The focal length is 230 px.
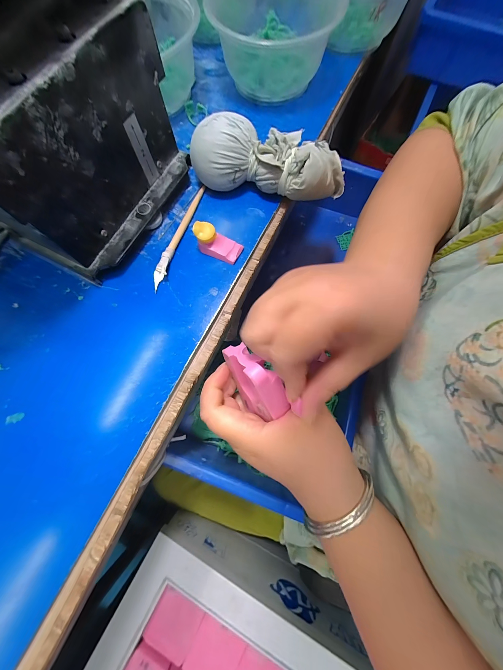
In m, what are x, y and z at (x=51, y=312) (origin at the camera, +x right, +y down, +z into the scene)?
(-0.177, -0.020, 0.206)

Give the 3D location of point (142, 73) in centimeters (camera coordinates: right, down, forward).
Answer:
(-7.8, -18.6, 16.6)

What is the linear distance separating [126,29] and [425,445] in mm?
340

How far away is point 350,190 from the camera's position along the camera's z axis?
345mm

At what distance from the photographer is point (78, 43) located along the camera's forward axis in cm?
13.0

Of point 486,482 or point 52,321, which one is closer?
point 486,482

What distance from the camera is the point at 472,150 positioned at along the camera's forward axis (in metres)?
0.19

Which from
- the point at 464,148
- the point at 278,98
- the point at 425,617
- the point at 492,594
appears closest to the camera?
the point at 492,594

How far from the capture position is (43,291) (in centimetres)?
21.1

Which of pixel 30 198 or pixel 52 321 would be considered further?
pixel 52 321

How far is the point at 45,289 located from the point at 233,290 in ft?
0.56

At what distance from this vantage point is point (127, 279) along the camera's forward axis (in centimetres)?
21.4

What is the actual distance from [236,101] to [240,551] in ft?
1.96

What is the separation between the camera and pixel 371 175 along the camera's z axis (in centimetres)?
32.1

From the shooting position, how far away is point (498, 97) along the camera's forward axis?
0.18 m

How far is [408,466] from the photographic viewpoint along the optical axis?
17.5cm

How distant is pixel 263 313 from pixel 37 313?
8.26 inches

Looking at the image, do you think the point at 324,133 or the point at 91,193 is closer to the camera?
the point at 91,193

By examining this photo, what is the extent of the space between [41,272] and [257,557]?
0.47 metres

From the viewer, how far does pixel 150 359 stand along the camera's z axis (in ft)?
0.64

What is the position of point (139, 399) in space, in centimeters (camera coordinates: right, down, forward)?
(-8.9, 5.1, 18.6)

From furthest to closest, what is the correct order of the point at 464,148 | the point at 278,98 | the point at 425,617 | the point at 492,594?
1. the point at 278,98
2. the point at 464,148
3. the point at 425,617
4. the point at 492,594

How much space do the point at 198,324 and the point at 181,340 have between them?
0.02 meters
